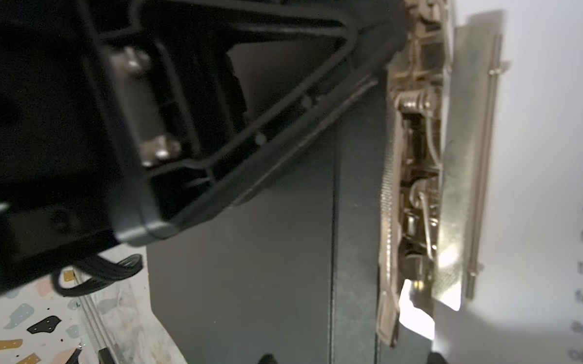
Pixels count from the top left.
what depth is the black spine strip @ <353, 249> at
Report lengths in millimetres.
~119 mm

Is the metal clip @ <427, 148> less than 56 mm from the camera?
no

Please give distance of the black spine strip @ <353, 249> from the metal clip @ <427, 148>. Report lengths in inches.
~1.8 in

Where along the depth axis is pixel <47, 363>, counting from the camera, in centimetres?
~70.2 cm

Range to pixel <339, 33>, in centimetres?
~8.7 cm

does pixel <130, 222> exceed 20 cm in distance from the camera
no

